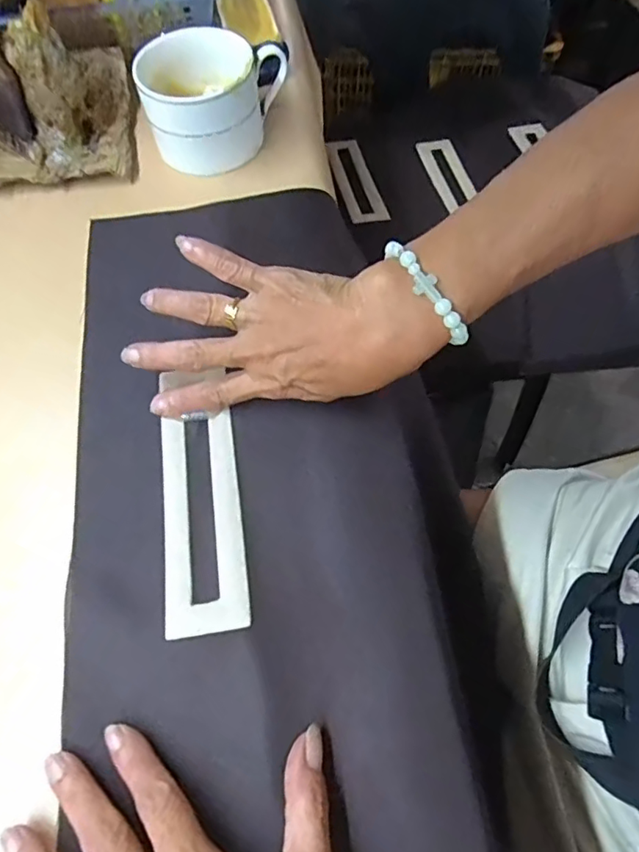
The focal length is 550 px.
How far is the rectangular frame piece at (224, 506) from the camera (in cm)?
29.9
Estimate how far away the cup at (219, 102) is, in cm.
40.6
